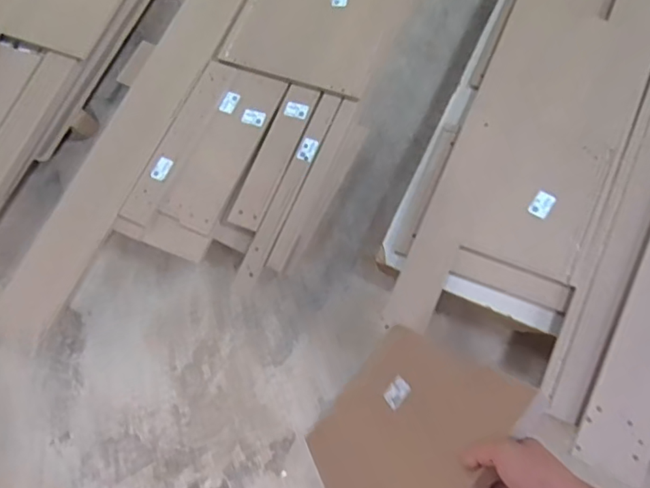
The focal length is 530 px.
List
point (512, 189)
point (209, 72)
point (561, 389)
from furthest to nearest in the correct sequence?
point (209, 72), point (512, 189), point (561, 389)

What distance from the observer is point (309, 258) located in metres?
1.413

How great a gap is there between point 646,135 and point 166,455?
1431 mm

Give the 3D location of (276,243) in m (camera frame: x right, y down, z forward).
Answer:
(-0.122, -0.001, 1.327)

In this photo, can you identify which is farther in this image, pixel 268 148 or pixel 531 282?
pixel 268 148

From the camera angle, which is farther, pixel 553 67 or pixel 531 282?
pixel 553 67

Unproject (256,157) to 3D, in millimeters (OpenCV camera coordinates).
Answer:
(-180, -228, 1391)

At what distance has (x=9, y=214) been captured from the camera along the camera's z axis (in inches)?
62.99

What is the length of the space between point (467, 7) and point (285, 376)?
49.78 inches

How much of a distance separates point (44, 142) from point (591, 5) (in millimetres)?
1552

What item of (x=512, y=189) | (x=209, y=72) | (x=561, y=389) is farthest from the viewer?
(x=209, y=72)

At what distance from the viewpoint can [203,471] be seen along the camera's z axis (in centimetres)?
131.9

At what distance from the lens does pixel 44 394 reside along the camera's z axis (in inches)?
55.97

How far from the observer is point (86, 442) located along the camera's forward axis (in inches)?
54.21

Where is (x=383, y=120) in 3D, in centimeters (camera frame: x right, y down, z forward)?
(16.8, -35.1, 150.9)

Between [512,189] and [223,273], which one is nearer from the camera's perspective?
[512,189]

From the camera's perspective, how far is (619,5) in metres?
1.389

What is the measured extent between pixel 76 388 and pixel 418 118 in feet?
3.979

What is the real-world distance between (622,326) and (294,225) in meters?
0.787

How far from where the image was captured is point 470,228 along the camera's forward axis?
1262mm

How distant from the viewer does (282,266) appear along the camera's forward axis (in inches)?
52.05

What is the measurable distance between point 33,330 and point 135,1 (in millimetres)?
996

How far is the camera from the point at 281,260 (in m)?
1.327
